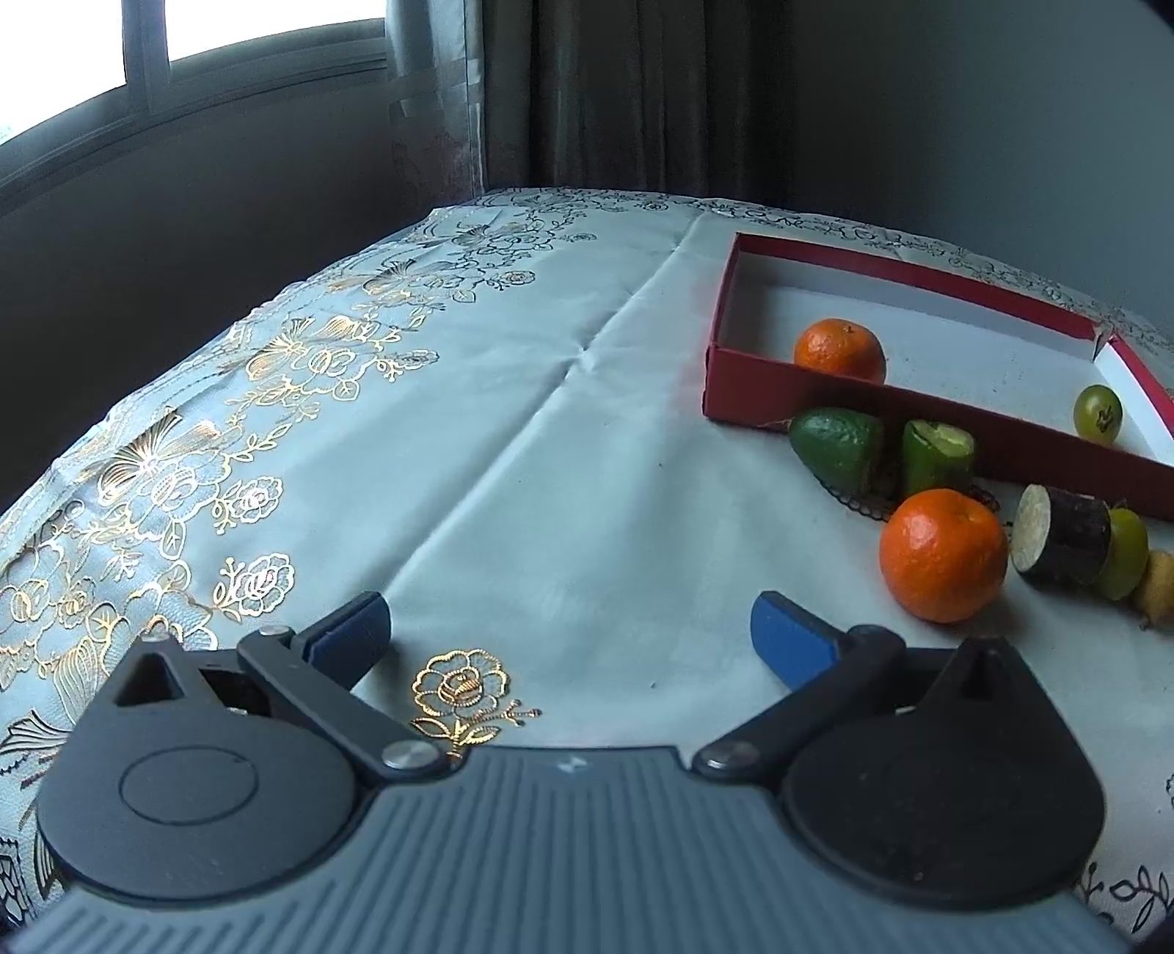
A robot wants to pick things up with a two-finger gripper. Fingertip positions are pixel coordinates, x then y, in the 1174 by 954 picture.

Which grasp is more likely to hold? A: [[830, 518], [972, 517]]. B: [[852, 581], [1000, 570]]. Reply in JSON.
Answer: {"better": "B", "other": "slips"}

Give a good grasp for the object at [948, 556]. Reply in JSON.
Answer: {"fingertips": [[855, 522], [1010, 630]]}

